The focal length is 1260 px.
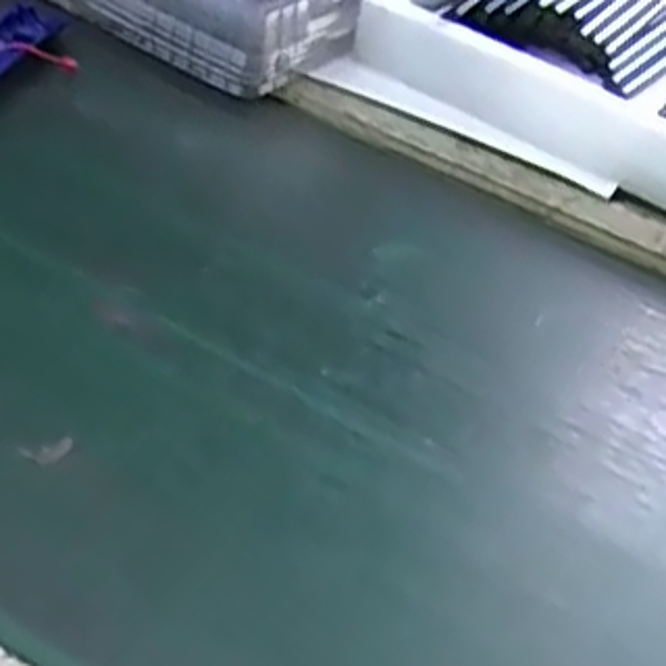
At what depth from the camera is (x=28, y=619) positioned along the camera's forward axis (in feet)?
1.680

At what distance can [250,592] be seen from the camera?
20.43 inches

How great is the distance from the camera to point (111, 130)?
73.9 centimetres

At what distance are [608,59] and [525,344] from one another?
0.286 meters

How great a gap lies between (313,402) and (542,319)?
14.9 cm

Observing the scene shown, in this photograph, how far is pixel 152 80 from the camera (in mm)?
786

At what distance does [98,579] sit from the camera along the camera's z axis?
51.7 centimetres

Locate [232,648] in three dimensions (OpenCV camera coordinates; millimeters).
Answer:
(-40, 125, 514)

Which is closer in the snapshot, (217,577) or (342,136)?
(217,577)

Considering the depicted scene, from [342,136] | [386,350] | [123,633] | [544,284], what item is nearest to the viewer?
[123,633]

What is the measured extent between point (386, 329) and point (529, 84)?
0.263 metres

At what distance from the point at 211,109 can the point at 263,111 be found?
0.114 ft

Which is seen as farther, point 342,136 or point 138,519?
point 342,136

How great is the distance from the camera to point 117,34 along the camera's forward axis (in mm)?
811

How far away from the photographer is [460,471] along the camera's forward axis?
0.554 metres

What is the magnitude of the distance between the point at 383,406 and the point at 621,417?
117mm

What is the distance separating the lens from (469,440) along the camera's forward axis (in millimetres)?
573

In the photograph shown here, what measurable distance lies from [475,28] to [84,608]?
47.7cm

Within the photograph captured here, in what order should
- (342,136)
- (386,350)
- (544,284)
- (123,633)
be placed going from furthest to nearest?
(342,136) → (544,284) → (386,350) → (123,633)

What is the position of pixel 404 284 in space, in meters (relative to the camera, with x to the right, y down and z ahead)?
(0.037, -0.026, 0.654)

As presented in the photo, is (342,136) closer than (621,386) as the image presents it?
No

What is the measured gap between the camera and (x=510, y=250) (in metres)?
0.698

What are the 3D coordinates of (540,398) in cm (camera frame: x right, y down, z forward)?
(9.9, 3.1, 60.2)
